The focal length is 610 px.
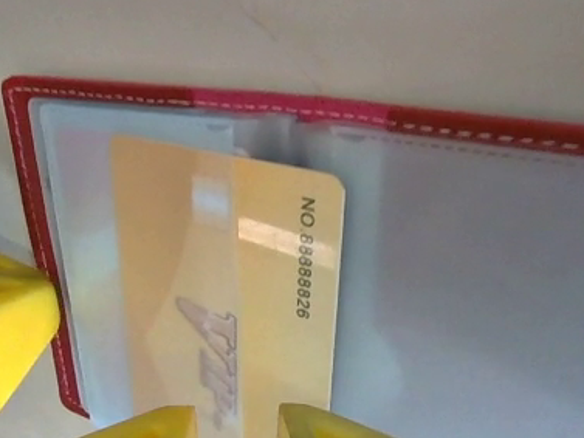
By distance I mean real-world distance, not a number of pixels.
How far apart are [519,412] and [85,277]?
10.3cm

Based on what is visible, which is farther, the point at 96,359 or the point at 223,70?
the point at 96,359

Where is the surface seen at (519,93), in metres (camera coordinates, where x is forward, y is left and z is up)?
(0.097, -0.035, 0.019)

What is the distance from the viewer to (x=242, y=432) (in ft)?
0.462

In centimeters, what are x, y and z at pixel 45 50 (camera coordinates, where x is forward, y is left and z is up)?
(14.4, 6.0, 4.2)

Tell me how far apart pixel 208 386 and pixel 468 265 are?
7.0 cm

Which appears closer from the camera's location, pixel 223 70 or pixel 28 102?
pixel 223 70

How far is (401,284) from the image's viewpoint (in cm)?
11.0

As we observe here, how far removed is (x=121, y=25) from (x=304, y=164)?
0.178 feet

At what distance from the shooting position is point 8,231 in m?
0.178

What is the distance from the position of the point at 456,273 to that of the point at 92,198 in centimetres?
8.4

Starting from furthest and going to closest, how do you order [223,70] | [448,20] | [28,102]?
1. [28,102]
2. [223,70]
3. [448,20]

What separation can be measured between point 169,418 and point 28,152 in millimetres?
95

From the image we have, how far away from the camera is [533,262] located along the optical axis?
0.320 ft

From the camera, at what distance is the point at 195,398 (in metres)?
0.146

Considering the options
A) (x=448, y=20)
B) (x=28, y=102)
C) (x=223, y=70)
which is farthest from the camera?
(x=28, y=102)

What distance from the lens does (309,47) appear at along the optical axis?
0.111 meters

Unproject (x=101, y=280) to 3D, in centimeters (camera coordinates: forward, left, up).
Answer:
(14.9, 4.8, -1.6)

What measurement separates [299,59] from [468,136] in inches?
1.31

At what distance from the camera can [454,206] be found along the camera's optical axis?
101mm

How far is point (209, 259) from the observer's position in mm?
127

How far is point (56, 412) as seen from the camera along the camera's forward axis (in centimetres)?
20.1
